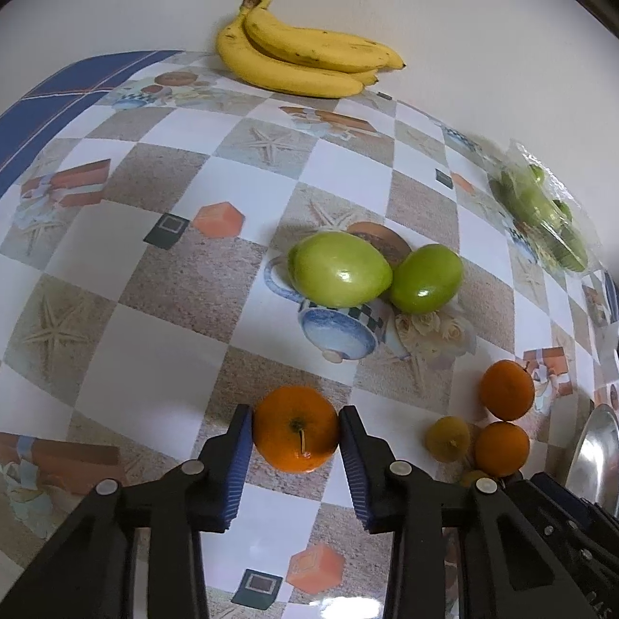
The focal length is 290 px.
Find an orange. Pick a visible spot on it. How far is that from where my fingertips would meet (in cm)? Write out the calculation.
Where the fingertips would meet: at (292, 411), depth ≈ 13.1 cm
Orange: at (295, 428), depth ≈ 10.5 cm
Forward = object depth - fingertip depth = 10.5 - 13.1 = -2.6 cm
Right of the fingertips ≈ 0.1 cm
Down from the fingertips ≈ 0.0 cm
Distance = sqrt(forward^2 + right^2 + down^2) = sqrt((-2.6)^2 + 0.1^2 + 0.0^2) = 2.6 cm
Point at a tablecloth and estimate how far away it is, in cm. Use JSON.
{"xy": [154, 372], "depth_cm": 12.8}
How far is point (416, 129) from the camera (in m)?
0.249
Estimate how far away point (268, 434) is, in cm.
10.5
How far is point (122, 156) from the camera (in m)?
0.161
